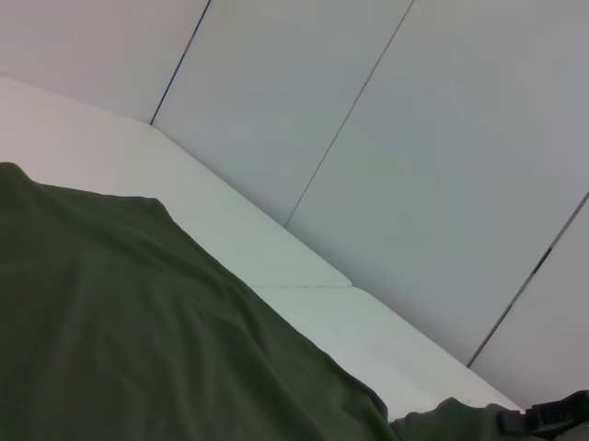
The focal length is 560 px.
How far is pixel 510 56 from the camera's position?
835 millimetres

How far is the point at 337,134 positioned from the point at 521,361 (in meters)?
0.464

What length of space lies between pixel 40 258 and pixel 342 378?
288 millimetres

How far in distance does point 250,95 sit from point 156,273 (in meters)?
0.607

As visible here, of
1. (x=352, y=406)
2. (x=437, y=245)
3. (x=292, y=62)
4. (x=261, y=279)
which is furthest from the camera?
(x=292, y=62)

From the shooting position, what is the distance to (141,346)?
1.361 ft

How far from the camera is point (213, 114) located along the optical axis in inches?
43.76

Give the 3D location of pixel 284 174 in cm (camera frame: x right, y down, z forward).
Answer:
(-0.7, -9.3, 102.6)

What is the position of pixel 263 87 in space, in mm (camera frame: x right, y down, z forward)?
(-47, -258, 1057)

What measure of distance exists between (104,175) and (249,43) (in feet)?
1.555

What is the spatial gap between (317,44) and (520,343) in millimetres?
598

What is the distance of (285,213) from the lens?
3.347 feet

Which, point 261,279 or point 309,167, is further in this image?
point 309,167

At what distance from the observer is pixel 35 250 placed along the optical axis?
18.08 inches

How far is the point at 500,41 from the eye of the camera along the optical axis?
844mm

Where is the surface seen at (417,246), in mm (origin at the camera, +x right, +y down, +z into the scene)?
(204, 35, 890)

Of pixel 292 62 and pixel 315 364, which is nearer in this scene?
pixel 315 364

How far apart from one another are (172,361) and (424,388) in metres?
0.339

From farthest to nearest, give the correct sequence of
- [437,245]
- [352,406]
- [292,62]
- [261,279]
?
[292,62] → [437,245] → [261,279] → [352,406]

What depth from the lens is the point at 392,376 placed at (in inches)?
24.56

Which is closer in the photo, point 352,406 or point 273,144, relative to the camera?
point 352,406

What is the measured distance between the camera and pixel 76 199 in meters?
0.592

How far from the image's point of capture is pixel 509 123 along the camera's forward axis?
2.724 feet
